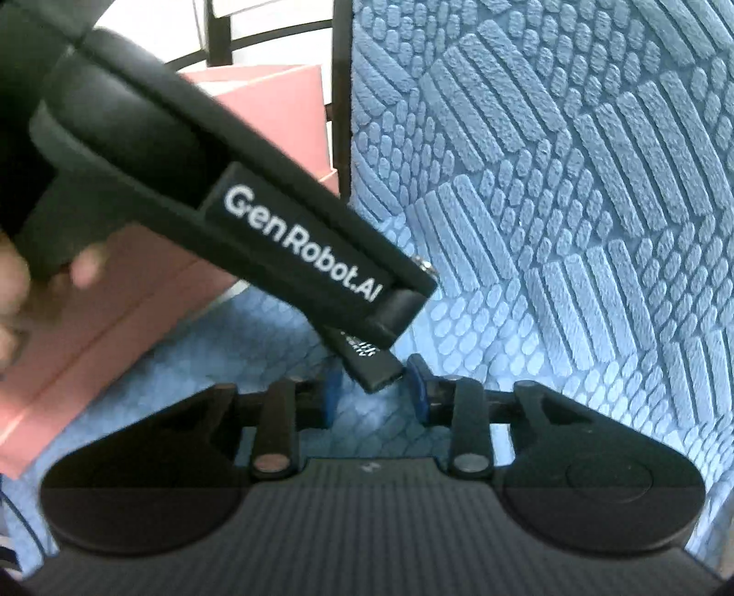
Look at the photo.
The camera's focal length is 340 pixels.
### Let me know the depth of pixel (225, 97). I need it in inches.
5.9 inches

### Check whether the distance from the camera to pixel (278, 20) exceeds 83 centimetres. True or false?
False

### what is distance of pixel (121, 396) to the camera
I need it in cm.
15.3 centimetres

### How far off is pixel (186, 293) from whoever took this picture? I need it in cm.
18.2 centimetres

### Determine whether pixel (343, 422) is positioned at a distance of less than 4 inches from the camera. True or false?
False

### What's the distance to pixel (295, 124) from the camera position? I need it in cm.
19.7 centimetres

